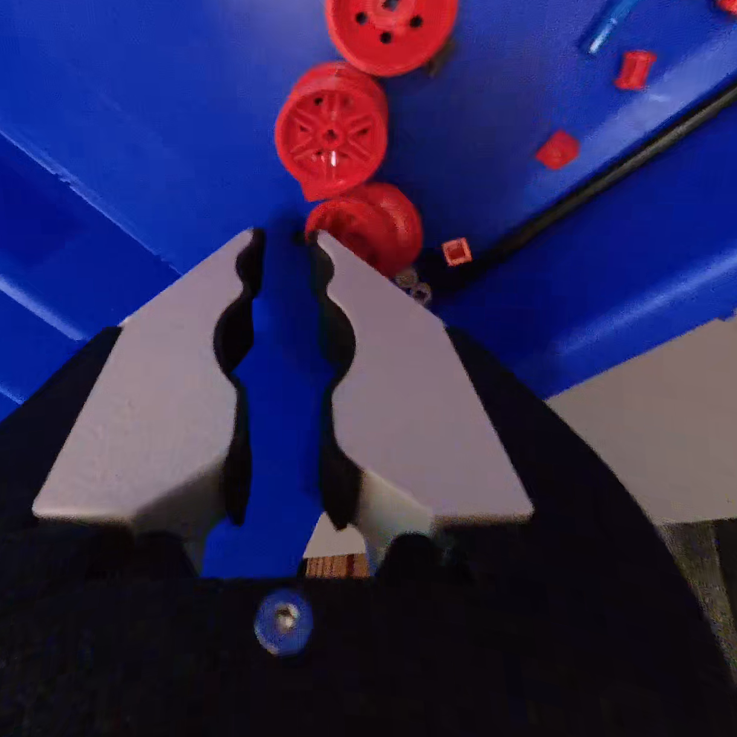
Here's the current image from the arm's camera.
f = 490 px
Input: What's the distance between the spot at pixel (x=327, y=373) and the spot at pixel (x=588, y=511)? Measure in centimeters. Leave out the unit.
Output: 14.5
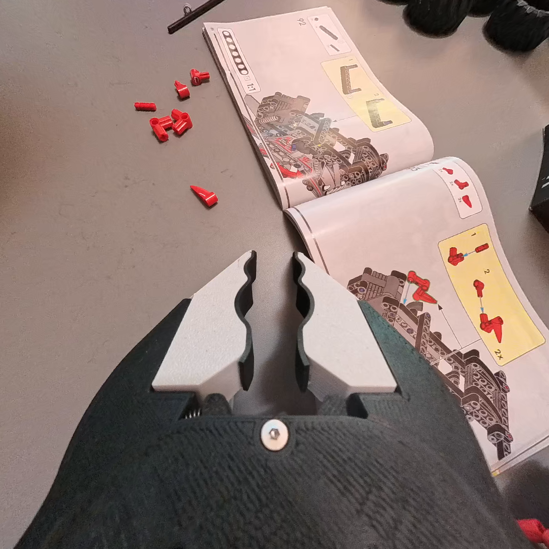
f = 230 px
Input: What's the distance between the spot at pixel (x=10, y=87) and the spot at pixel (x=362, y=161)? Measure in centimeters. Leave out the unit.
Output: 28.3
